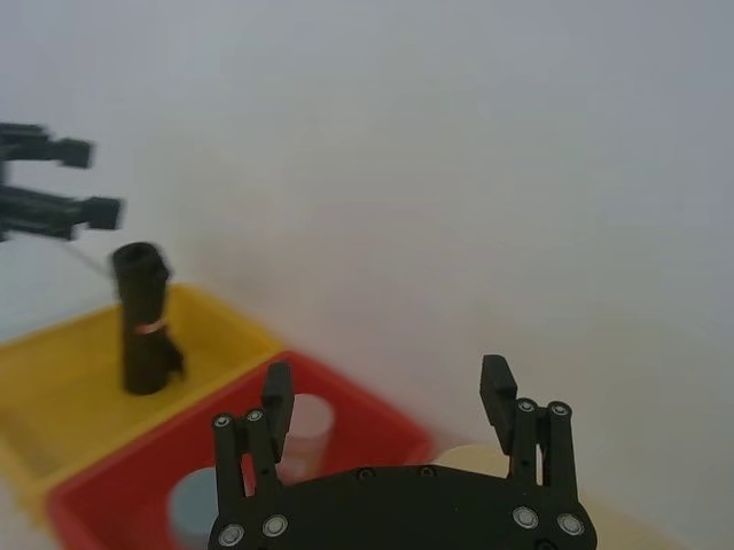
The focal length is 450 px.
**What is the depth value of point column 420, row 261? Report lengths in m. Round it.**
0.39 m

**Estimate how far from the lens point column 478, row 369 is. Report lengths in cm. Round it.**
39 cm

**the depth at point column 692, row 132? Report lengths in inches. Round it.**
10 in

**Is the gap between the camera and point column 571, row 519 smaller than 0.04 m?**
nope

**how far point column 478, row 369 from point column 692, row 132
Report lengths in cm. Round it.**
23 cm

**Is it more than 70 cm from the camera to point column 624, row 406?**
nope

